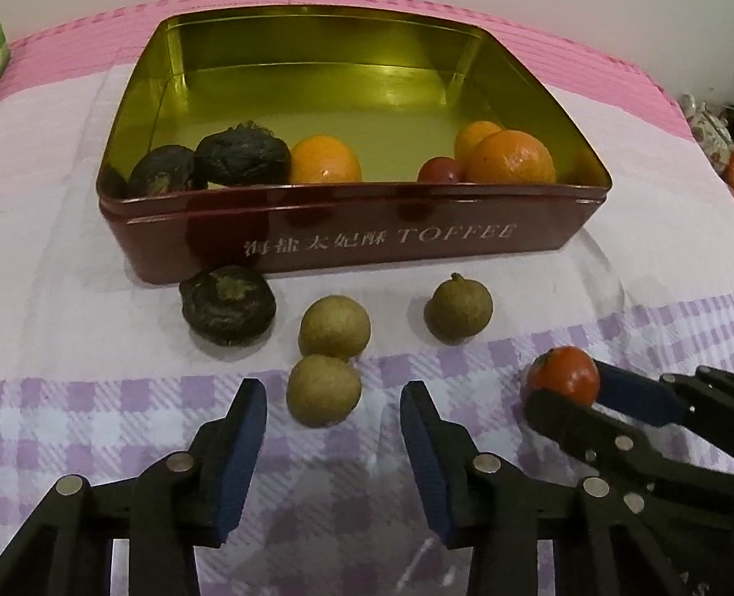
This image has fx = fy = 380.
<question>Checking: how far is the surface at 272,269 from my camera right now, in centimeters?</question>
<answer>15.4 cm</answer>
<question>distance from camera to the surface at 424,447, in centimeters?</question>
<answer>9.5 cm</answer>
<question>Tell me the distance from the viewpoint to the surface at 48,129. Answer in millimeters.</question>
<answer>172 mm</answer>
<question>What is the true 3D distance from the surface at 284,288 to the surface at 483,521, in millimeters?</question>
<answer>118 mm</answer>
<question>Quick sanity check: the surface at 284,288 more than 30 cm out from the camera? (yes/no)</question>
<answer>no</answer>
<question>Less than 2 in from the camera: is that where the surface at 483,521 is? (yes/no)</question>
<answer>no</answer>
